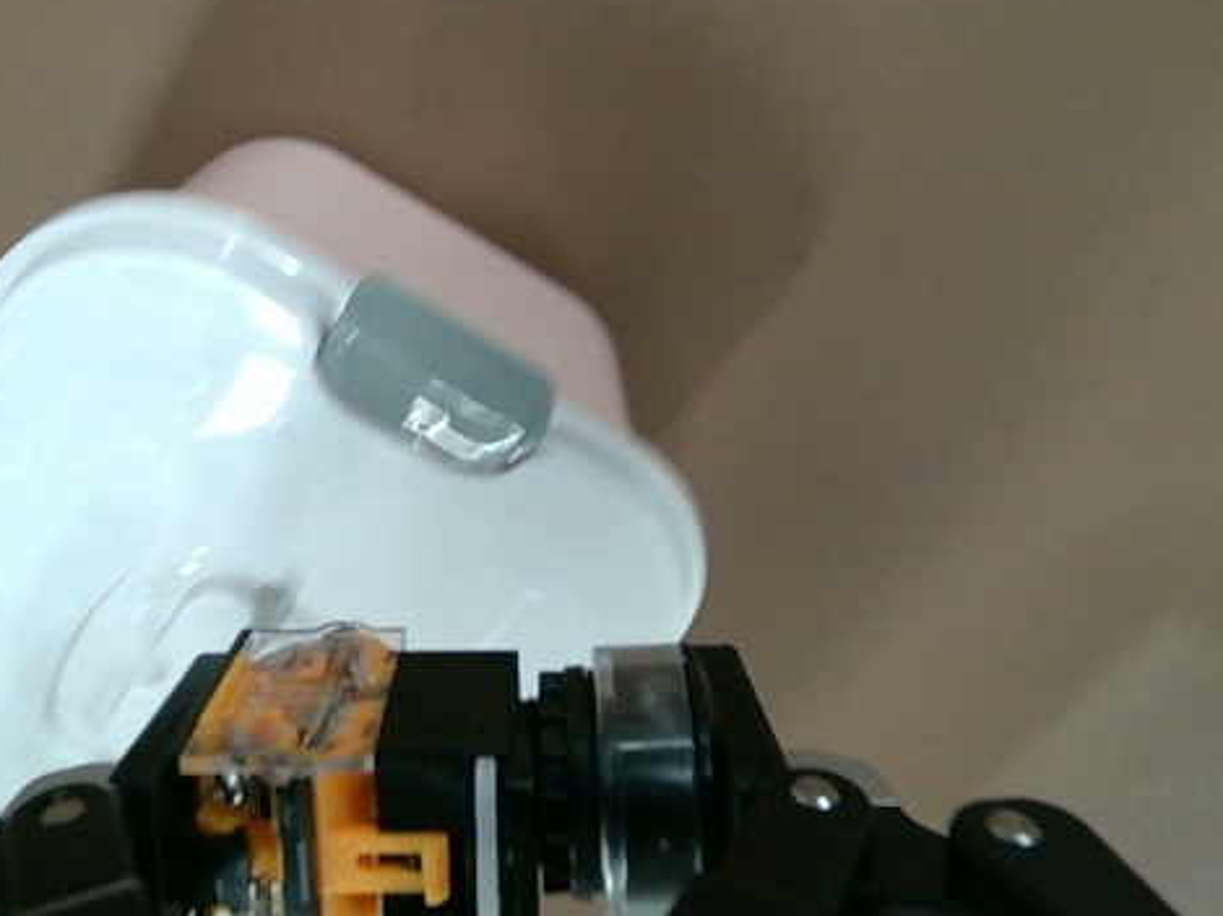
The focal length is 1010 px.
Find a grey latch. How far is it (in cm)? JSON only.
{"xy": [417, 370], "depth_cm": 26.6}
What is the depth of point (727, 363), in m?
0.449
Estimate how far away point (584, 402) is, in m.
0.357
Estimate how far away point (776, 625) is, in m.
0.525
